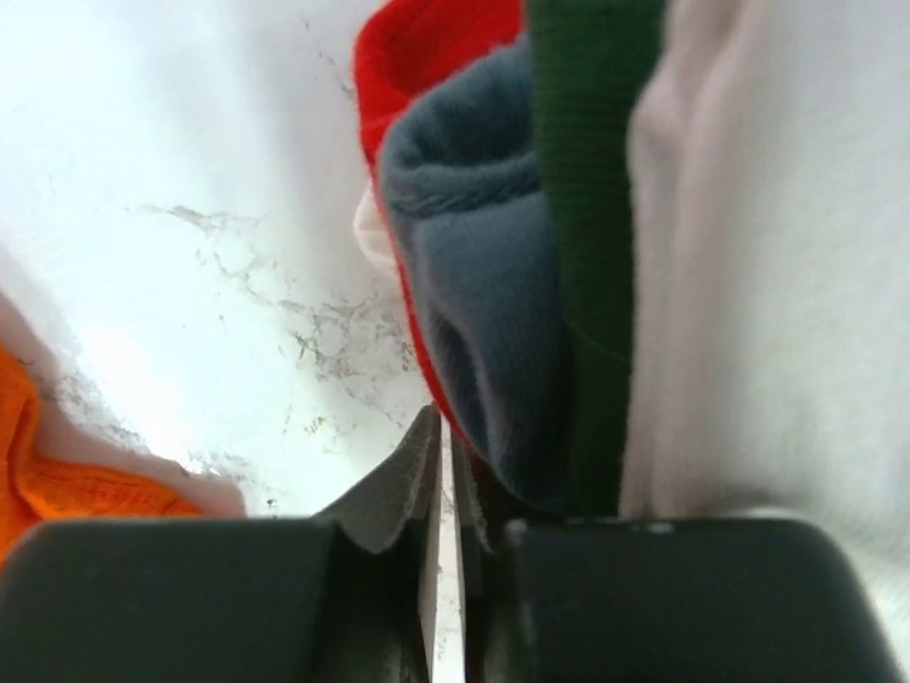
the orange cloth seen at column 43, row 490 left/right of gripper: left
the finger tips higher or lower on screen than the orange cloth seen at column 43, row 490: higher
